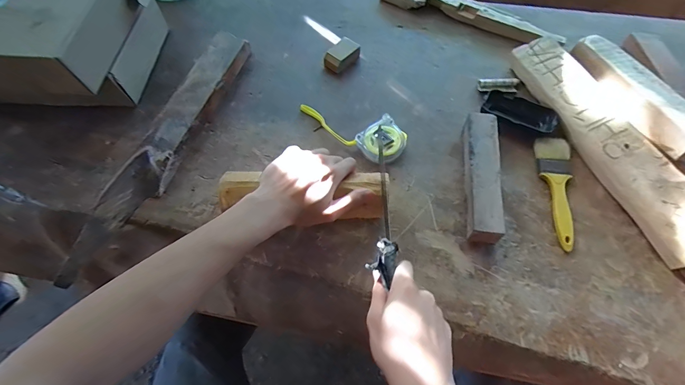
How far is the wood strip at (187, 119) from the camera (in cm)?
54.5
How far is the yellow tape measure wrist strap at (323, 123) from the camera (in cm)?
54.2
